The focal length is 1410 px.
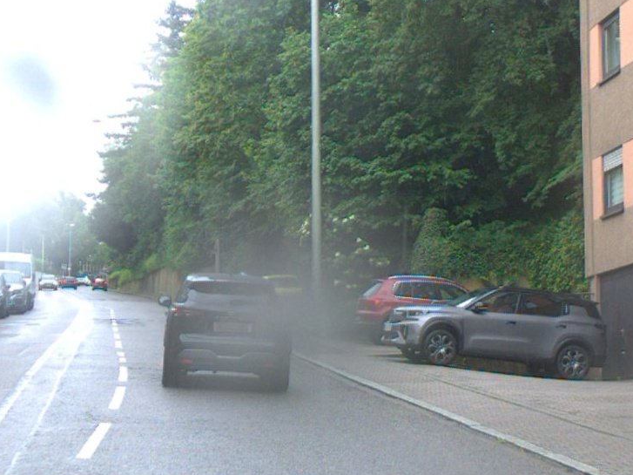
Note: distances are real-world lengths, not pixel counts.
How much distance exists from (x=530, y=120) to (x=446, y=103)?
2496 mm

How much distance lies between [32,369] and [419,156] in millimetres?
21258

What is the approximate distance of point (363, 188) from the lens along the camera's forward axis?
3954 cm

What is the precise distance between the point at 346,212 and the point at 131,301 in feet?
67.7

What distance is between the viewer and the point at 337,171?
39.6 m

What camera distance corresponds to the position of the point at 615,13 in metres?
29.4

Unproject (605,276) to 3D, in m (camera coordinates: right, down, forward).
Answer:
(6.03, 0.78, 29.77)

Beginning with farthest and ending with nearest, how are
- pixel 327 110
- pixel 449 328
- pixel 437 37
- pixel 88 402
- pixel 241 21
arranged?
pixel 241 21 → pixel 327 110 → pixel 437 37 → pixel 449 328 → pixel 88 402

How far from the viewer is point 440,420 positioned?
16165mm

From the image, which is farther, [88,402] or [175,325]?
[175,325]

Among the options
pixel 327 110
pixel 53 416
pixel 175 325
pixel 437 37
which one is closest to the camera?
pixel 53 416

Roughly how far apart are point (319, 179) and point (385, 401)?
2118 cm

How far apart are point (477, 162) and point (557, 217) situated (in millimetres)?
5759

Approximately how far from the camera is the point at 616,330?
29164 mm

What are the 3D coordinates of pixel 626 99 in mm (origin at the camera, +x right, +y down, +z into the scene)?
(6129, -2588, 28385)

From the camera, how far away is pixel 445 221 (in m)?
38.6

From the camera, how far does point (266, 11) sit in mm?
52732

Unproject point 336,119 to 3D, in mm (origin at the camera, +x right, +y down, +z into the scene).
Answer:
(548, -3162, 39866)

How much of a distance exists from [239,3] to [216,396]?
124ft

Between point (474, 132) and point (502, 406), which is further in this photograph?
point (474, 132)

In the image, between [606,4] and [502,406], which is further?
[606,4]

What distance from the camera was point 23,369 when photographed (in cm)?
2219

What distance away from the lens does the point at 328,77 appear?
1635 inches
